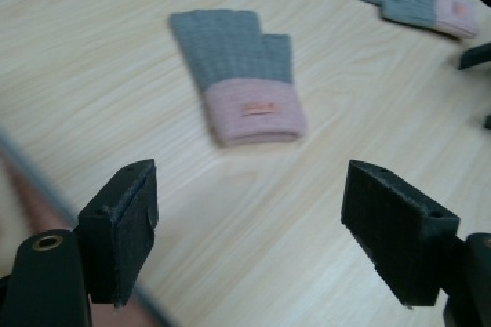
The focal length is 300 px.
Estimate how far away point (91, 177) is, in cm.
21.5
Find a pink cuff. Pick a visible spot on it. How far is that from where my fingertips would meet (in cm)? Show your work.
Where the fingertips would meet: at (250, 181), depth: about 11.4 cm
Pink cuff: at (255, 115), depth: about 24.0 cm
Forward = object depth - fingertip depth = 24.0 - 11.4 = 12.6 cm
Right of the fingertips: about 1.5 cm
Down from the fingertips: about -4.5 cm
Distance = sqrt(forward^2 + right^2 + down^2) = sqrt(12.6^2 + 1.5^2 + (-4.5)^2) = 13.5 cm
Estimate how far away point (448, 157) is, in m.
0.285
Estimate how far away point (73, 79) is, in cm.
24.7
